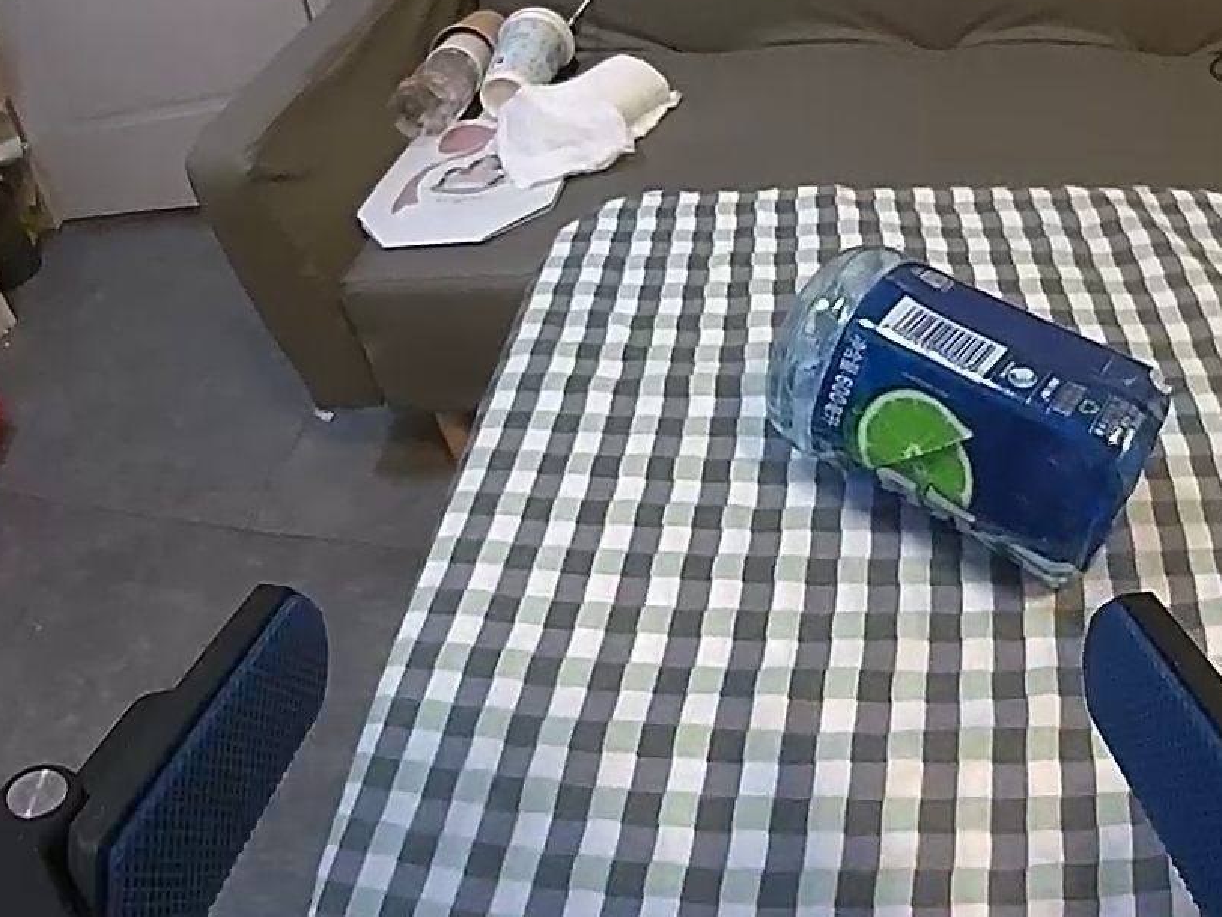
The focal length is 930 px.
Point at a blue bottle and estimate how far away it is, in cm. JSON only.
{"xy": [975, 407], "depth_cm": 24.0}
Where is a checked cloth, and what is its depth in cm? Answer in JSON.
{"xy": [741, 856], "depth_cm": 20.5}
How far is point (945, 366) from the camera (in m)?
0.246
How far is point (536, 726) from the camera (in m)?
0.239
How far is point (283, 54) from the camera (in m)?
0.876
